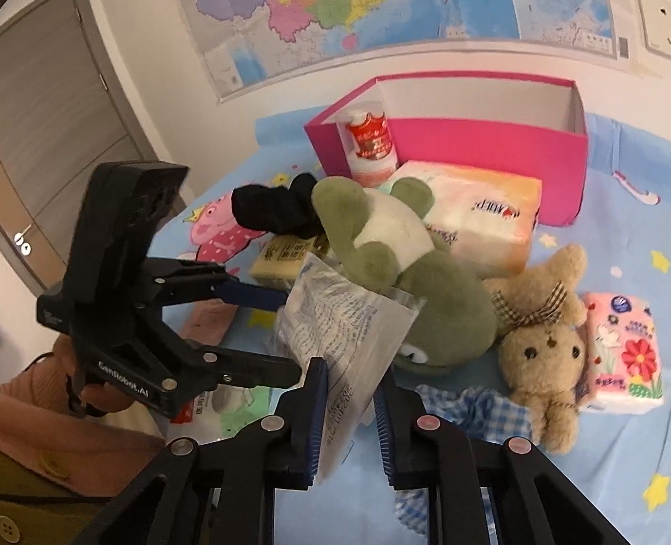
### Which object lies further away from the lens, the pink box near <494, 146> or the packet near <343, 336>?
pink box

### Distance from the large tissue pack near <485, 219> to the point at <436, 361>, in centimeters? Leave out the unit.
9.6

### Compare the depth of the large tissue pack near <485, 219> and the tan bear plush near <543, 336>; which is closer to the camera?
tan bear plush

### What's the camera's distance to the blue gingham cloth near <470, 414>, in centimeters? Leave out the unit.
12.1

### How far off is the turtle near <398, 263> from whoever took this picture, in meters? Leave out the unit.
0.145

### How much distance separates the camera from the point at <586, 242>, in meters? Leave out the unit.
0.190

